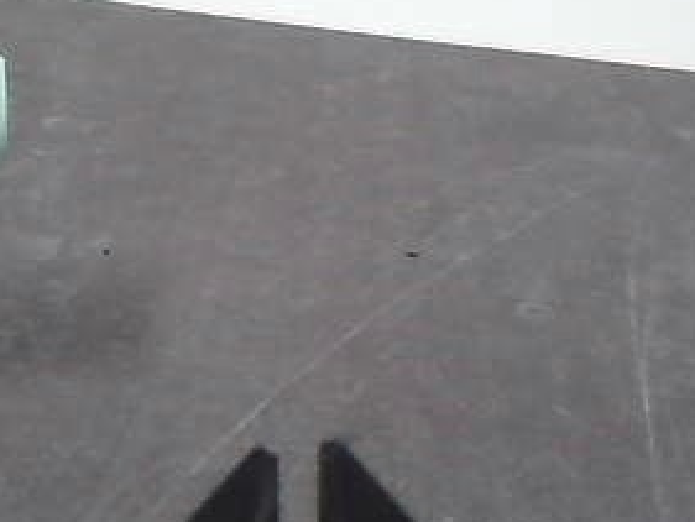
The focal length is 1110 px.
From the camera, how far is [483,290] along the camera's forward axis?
458mm

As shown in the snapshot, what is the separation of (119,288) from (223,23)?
333 mm

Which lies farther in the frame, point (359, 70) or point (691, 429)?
point (359, 70)

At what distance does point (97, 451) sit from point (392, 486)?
3.56 inches

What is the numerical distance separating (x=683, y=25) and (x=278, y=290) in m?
0.407

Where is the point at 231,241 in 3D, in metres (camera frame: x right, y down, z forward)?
(-0.048, -0.008, 0.462)

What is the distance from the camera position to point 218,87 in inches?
23.93

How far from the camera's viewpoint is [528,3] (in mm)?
714

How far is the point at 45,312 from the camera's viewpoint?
396mm

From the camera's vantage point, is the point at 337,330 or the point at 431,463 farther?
the point at 337,330

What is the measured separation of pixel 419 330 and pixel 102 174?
168mm

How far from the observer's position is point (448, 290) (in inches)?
17.87

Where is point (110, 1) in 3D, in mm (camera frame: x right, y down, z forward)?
(-154, -169, 712)

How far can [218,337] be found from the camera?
0.401 metres

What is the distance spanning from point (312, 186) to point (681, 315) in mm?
171

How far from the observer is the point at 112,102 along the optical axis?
0.569 m

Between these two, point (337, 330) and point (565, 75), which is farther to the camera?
point (565, 75)

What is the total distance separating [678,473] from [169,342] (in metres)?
0.176

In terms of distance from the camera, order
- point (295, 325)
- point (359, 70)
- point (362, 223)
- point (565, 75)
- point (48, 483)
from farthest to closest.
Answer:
point (565, 75)
point (359, 70)
point (362, 223)
point (295, 325)
point (48, 483)

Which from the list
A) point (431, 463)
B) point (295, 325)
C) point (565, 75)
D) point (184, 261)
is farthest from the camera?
point (565, 75)

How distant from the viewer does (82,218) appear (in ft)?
1.509

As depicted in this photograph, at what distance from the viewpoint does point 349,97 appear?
62.5cm

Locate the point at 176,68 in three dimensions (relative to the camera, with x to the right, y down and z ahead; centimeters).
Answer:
(-9.7, -11.0, 62.6)
